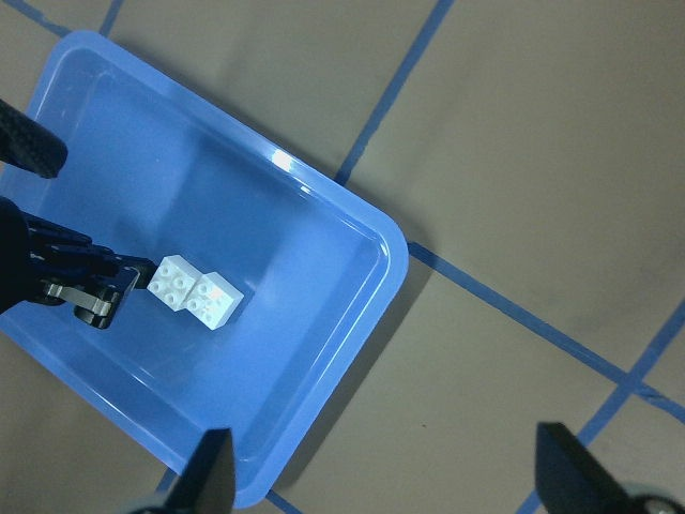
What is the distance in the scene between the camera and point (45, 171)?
278 mm

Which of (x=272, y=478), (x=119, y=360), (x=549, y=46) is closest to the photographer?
(x=549, y=46)

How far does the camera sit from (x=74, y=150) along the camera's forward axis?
0.430m

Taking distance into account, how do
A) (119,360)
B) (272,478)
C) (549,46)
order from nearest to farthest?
(549,46)
(272,478)
(119,360)

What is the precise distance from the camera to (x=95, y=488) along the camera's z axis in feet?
1.518

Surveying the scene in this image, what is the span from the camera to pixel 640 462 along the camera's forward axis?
1.106ft

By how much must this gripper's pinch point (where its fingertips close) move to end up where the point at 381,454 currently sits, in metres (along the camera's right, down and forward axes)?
(0.017, 0.095, 0.225)

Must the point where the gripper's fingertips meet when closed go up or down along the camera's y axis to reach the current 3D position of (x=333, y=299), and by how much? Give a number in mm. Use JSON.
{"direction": "up", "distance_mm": 25}

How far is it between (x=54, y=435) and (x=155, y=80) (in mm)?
344

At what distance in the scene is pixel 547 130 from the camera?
1.087 feet

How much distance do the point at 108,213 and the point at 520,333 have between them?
0.347 meters

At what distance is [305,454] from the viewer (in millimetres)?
402

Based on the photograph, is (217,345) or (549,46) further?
(217,345)

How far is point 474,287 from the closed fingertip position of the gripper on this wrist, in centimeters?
21.2

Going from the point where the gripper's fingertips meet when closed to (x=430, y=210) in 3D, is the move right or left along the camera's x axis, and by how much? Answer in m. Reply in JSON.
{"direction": "right", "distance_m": 0.050}

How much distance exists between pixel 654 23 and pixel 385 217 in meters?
0.207

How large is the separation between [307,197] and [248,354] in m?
0.137

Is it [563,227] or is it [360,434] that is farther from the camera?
[360,434]

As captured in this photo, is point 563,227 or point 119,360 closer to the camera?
point 563,227

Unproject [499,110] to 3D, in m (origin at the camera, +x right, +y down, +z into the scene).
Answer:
(0.105, -0.099, 0.338)

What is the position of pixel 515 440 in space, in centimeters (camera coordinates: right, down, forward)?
(12.2, 13.2, 35.7)

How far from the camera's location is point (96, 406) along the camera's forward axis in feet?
1.361

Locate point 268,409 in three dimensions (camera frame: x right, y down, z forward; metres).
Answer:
(-0.062, 0.124, 0.405)

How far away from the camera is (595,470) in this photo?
0.116 m

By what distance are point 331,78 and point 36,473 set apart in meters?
0.462

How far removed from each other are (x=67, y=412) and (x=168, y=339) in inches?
5.37

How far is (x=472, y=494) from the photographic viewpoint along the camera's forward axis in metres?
0.369
